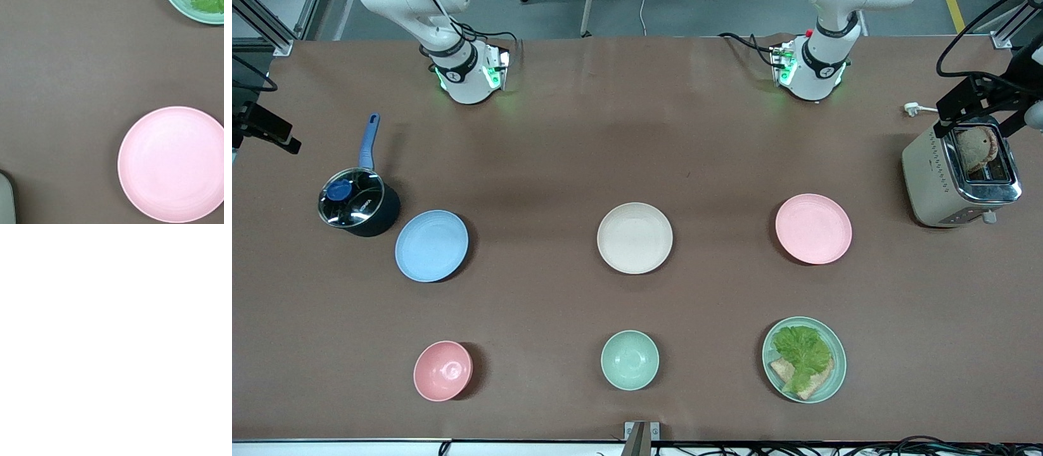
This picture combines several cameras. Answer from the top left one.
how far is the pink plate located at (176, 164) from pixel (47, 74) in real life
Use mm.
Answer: 270 mm.
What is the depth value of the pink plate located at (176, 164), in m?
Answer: 0.655 m.
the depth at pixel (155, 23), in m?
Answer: 0.656 m.
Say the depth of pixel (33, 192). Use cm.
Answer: 69.3 cm.
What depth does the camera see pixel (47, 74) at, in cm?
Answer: 68.4 cm.
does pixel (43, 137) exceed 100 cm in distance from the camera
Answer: No.
